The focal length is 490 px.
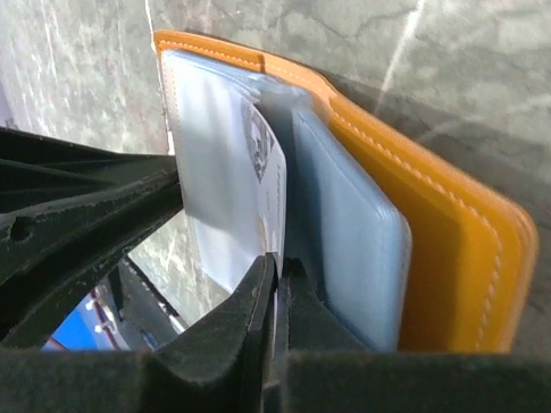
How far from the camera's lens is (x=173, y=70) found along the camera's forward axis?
0.559ft

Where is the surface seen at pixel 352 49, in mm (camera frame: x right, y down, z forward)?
(18, -37, 115)

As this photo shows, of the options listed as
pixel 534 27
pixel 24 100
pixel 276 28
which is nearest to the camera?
pixel 534 27

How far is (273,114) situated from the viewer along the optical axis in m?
0.133

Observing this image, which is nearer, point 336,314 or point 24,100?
point 336,314

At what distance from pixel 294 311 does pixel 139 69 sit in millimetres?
172

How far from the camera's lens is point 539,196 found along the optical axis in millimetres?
89

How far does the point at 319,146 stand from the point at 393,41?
2.8 cm

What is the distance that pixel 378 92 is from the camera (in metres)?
0.113

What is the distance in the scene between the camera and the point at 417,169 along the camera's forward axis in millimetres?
93

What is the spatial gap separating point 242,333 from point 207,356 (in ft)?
0.040

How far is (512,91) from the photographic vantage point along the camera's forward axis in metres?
0.086

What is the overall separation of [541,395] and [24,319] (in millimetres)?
164

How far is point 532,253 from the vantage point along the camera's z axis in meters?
0.081

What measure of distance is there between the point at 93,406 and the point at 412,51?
0.092m

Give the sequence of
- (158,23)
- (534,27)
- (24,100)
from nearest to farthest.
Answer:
1. (534,27)
2. (158,23)
3. (24,100)

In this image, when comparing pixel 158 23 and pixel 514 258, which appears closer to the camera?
pixel 514 258

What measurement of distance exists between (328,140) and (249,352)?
0.053 meters

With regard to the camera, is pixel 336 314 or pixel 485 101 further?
pixel 336 314

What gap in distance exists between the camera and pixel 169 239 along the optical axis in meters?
0.279

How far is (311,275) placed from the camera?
0.130 meters

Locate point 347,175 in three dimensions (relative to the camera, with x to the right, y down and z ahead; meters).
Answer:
(0.015, -0.006, 0.101)

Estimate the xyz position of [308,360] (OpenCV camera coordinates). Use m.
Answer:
(0.002, 0.010, 0.033)
